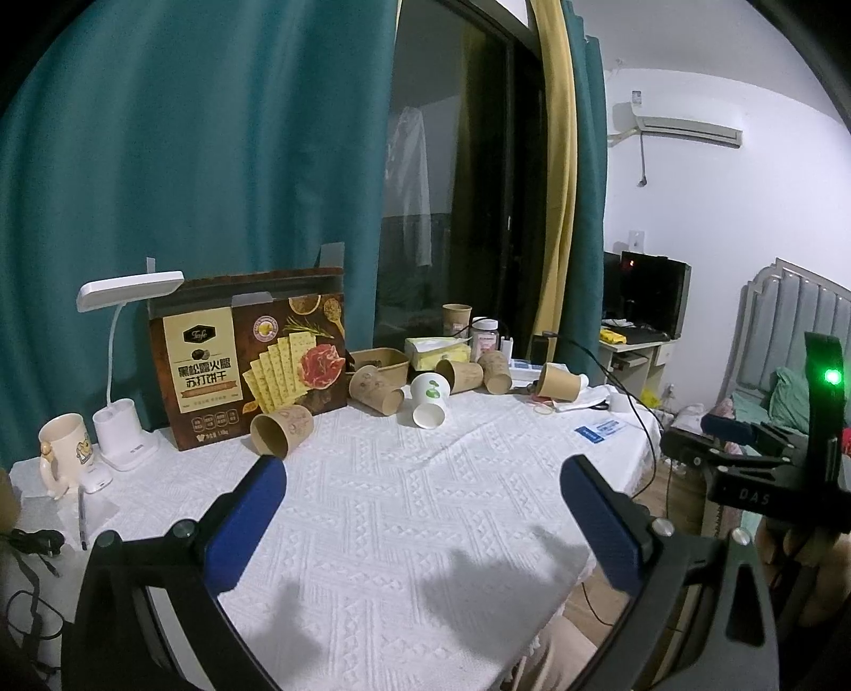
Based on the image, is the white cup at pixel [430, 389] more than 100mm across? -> no
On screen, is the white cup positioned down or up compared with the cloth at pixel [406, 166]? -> down
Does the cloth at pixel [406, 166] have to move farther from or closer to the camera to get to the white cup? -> closer
